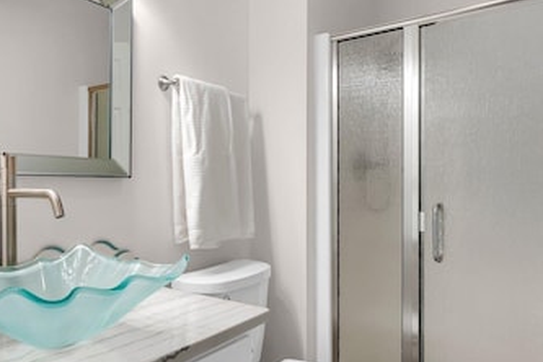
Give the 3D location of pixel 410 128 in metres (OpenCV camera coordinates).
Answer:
(0.53, -0.21, 1.87)

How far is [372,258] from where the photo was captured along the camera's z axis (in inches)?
77.1

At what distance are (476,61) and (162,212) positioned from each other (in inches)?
50.3

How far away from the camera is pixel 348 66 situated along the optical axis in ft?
6.64

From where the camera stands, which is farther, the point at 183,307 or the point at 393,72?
the point at 393,72

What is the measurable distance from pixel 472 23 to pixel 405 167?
573 mm

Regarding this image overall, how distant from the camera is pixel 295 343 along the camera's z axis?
1.98 meters

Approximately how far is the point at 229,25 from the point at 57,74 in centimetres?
93

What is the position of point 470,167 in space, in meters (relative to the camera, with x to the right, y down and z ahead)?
(0.72, -0.05, 1.78)

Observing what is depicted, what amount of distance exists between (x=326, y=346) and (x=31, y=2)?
1716 mm

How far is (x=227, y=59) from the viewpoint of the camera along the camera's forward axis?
1.93 meters

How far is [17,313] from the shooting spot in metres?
0.67

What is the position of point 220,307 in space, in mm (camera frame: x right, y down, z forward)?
(-125, 302, 1059)

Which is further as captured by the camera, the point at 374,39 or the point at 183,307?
the point at 374,39

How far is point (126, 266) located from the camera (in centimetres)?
101

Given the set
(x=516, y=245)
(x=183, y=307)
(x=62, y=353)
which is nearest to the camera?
(x=62, y=353)

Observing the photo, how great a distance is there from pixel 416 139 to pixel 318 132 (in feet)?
1.32

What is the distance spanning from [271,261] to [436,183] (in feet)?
2.47

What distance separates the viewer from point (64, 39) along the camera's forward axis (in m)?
1.21

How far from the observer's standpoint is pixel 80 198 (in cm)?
125

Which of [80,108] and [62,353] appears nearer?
[62,353]

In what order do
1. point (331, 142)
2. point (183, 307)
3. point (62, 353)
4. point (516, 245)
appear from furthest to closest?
point (331, 142) > point (516, 245) > point (183, 307) > point (62, 353)

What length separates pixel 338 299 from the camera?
200cm
